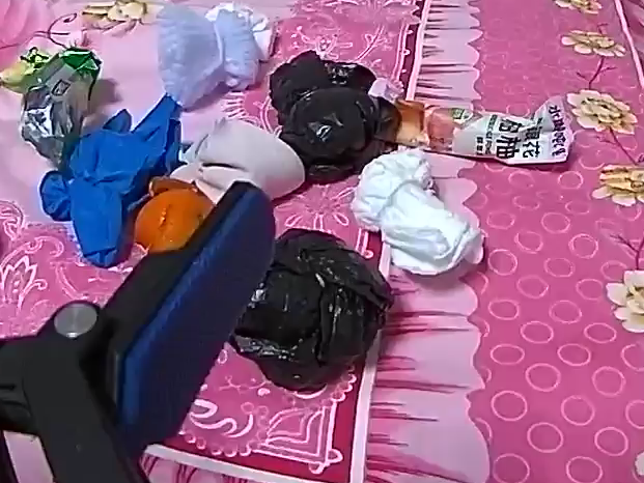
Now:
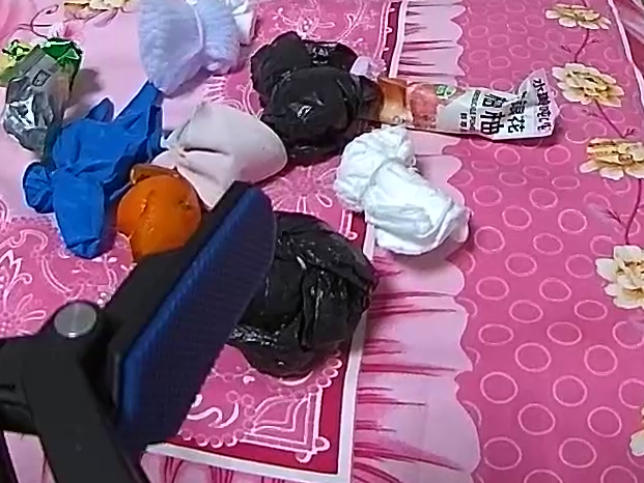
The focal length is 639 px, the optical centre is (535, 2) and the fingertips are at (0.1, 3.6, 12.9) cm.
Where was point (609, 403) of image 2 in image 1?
[616, 423]
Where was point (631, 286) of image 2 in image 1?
[640, 310]
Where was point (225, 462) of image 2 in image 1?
[238, 471]
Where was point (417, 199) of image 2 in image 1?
[433, 221]
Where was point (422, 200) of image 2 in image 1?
[438, 222]
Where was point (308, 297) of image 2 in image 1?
[326, 314]
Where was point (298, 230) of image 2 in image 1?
[318, 248]
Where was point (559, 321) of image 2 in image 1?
[569, 343]
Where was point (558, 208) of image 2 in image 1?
[571, 233]
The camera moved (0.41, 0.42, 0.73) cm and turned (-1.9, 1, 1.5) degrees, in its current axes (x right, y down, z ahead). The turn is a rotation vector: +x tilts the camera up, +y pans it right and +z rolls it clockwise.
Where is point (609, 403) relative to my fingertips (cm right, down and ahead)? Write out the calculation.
Same point in image 1: (616, 423)
Lens distortion: too large to triangulate
Estimated depth ~ 22.3 cm
Right of the camera ~ 3.0 cm
Down from the camera ~ 16.5 cm
From the fingertips = (right, down, depth) - fingertips = (3.0, 16.5, 22.3) - (0.1, 3.6, 12.9) = (2.9, 12.9, 9.4) cm
If I closed now, would that point be between the fingertips? no
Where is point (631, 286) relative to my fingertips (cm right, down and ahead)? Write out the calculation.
Same point in image 1: (640, 310)
Lens distortion: too large to triangulate
Estimated depth ~ 29.2 cm
Right of the camera ~ 4.7 cm
Down from the camera ~ 14.1 cm
From the fingertips = (right, down, depth) - fingertips = (4.7, 14.1, 29.2) - (0.1, 3.6, 12.9) = (4.6, 10.5, 16.3) cm
If I closed now, would that point be between the fingertips? no
